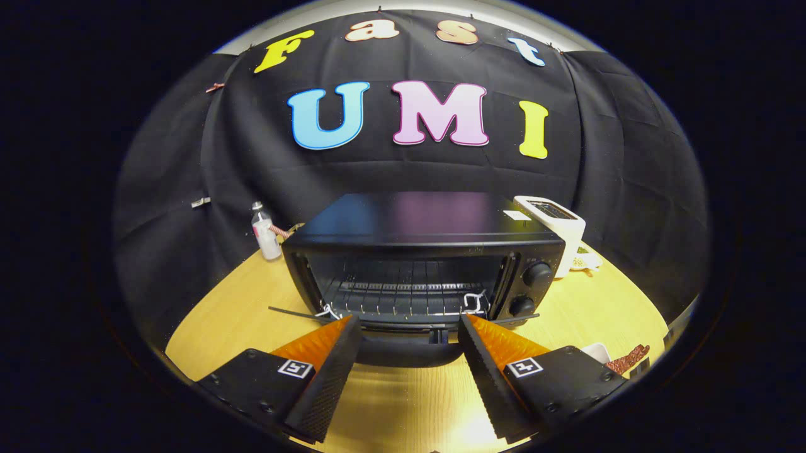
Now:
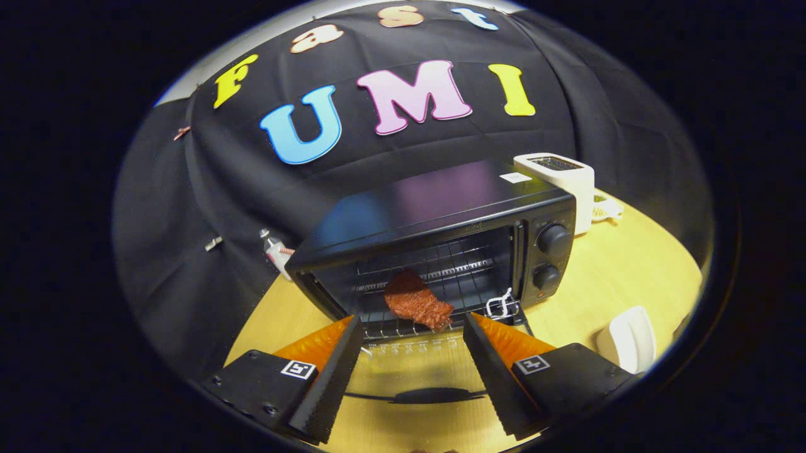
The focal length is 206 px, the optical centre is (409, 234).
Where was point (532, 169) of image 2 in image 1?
[529, 211]
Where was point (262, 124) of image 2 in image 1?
[290, 101]
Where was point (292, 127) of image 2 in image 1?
[317, 112]
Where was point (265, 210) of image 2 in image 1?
[262, 183]
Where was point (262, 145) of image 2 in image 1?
[282, 120]
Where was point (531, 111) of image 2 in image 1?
[543, 154]
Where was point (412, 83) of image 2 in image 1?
[442, 101]
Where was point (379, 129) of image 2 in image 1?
[396, 137]
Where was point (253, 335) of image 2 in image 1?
[217, 304]
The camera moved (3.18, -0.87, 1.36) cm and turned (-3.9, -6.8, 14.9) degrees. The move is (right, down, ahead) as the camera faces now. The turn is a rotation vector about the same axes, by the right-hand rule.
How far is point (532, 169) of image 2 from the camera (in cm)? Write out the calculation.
In image 1: (529, 211)
Lens distortion: too large to triangulate
Depth ≈ 34.1 cm
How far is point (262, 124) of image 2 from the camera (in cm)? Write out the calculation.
In image 1: (290, 101)
Lens distortion: too large to triangulate
Depth ≈ 53.0 cm
